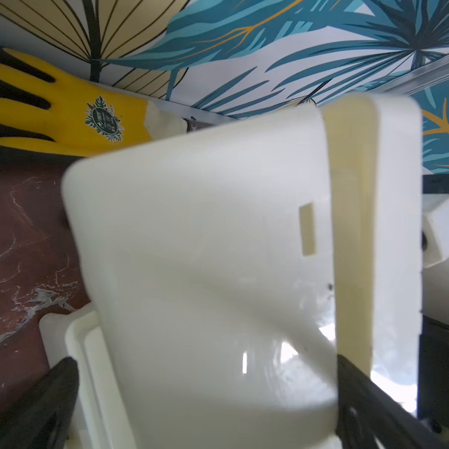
* **EE vertical move in image to aim at the yellow-black glove at x=26, y=105:** up
* **fingertip approach offset of the yellow-black glove at x=26, y=105 (cm):** 15.6
* **the yellow-black glove at x=26, y=105 side relative to gripper (left/right):** left
